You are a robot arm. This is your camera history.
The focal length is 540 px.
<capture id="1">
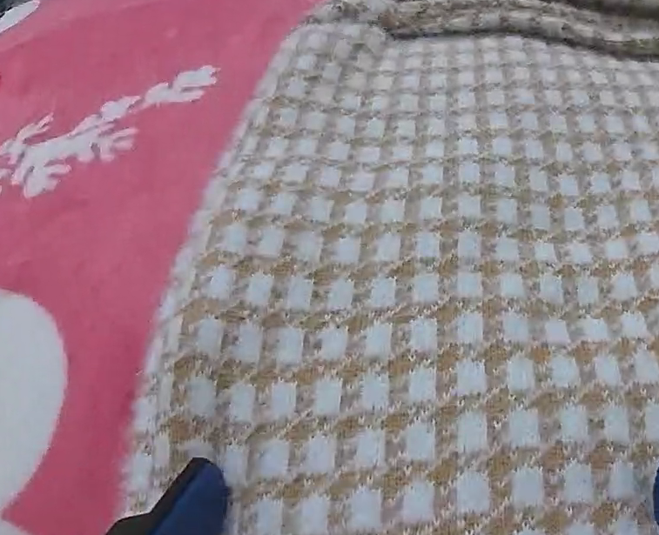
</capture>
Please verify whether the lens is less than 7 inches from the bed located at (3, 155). no
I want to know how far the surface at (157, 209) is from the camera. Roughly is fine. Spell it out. seven inches
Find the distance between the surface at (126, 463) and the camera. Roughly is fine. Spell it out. four inches
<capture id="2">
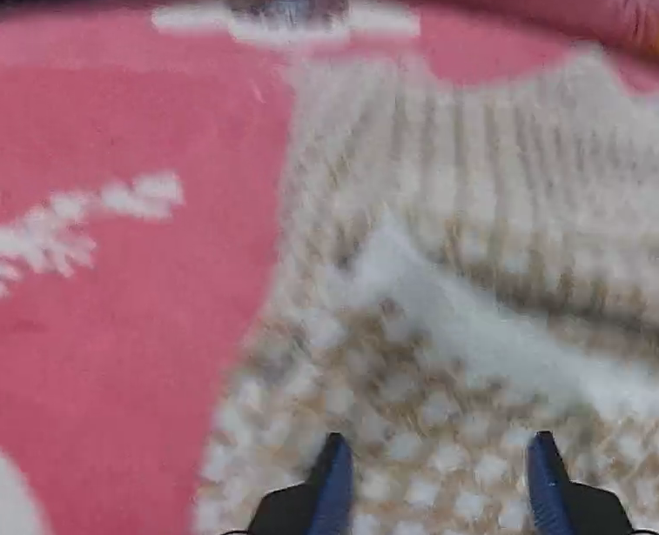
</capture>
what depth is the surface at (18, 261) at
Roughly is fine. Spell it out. seven inches
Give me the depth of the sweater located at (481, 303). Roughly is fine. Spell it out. six inches
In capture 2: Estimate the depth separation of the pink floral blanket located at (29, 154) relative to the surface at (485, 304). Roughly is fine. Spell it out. three inches
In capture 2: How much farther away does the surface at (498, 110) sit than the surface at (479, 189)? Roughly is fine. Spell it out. two inches
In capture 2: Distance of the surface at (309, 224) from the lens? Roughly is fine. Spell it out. seven inches
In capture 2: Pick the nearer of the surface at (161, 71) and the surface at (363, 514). the surface at (363, 514)
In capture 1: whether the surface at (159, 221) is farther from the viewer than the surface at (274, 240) yes
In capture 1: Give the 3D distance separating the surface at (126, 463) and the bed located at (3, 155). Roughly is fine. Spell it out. eight inches
